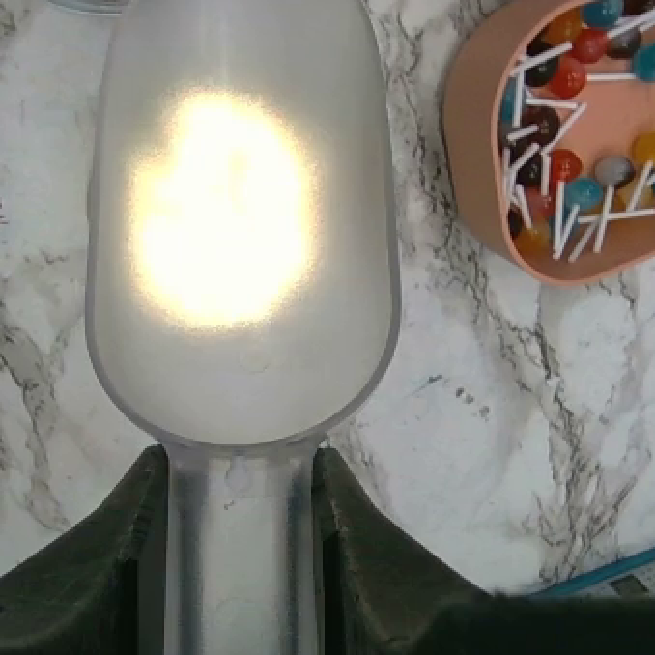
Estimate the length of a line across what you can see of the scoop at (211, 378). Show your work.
Real size: about 4.8 cm
Edge pixels: (101, 378), (377, 378)
Size in pixels = 377 - 101 = 276 px
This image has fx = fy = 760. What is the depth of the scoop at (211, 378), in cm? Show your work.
Distance = focal length * real size / size in pixels = 760 * 4.8 / 276 = 13.2 cm
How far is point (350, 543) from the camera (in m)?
0.094
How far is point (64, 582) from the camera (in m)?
0.082
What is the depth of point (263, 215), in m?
0.131
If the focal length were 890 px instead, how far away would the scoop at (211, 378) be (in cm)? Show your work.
Distance = focal length * real size / size in pixels = 890 * 4.8 / 276 = 15.5 cm
